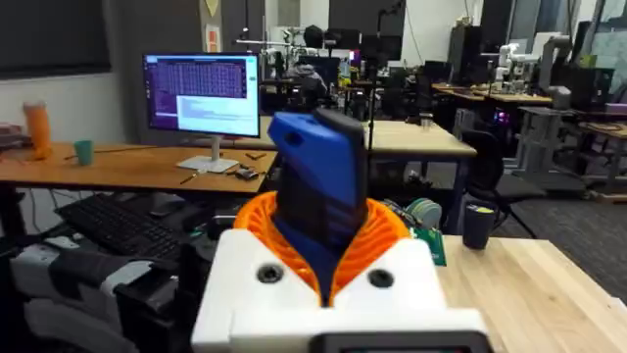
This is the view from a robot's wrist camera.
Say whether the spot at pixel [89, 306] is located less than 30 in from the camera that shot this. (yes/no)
yes
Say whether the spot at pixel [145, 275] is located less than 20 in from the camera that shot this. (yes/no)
yes
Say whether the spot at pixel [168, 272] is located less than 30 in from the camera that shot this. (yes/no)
yes
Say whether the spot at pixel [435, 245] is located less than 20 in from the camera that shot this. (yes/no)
no
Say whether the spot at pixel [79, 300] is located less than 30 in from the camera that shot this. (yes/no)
yes
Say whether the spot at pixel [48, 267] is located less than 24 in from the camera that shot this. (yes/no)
yes
